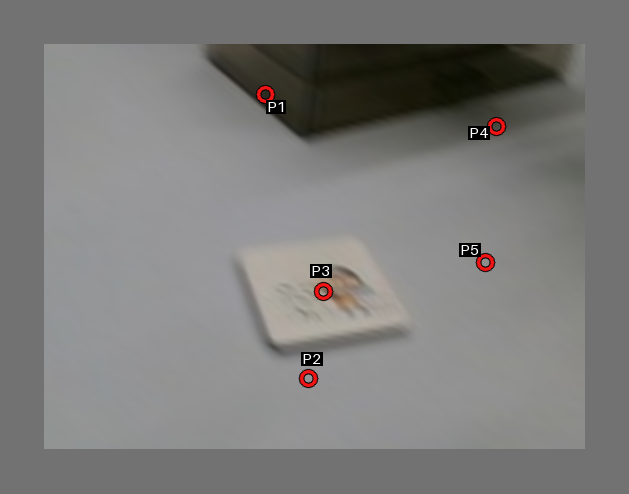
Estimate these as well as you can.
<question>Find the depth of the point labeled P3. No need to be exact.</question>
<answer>0.26 m</answer>
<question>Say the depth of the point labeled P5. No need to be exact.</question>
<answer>0.29 m</answer>
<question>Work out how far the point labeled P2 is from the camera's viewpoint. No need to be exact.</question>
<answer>0.23 m</answer>
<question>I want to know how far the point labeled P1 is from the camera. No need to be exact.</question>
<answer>0.39 m</answer>
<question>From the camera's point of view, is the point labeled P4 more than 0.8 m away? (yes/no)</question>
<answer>no</answer>
